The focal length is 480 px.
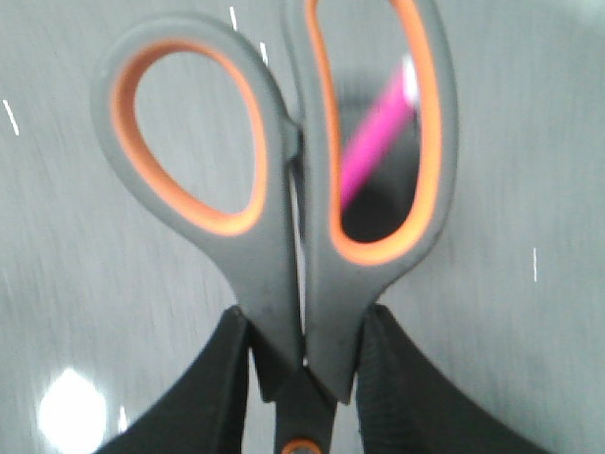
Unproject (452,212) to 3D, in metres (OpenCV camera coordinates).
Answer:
(0.115, -0.011, 0.368)

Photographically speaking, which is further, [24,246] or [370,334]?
[24,246]

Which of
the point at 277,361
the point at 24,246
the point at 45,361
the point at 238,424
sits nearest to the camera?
the point at 238,424

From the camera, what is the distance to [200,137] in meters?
0.40

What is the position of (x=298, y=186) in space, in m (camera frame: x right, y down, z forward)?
(-0.001, -0.010, 0.117)

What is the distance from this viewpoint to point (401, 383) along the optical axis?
0.262 feet

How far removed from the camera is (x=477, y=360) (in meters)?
0.33

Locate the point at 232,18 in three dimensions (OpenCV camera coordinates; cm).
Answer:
(-6.4, -19.2, 43.8)

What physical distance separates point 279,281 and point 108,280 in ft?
0.92

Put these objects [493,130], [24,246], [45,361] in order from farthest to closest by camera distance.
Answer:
[493,130]
[24,246]
[45,361]

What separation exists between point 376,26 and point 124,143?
392mm

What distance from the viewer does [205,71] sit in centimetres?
42.0

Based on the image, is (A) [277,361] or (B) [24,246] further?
(B) [24,246]

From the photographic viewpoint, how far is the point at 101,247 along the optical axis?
35.7 centimetres

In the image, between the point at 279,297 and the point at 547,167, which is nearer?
the point at 279,297

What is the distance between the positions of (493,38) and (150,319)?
37.6cm

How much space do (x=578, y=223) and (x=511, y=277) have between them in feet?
0.23

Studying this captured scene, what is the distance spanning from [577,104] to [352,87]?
0.624 ft

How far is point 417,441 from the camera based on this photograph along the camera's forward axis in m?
0.07

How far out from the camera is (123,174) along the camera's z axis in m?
0.10

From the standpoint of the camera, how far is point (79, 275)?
1.146 feet

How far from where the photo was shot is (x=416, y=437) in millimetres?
66

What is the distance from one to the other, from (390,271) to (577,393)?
11.08 inches
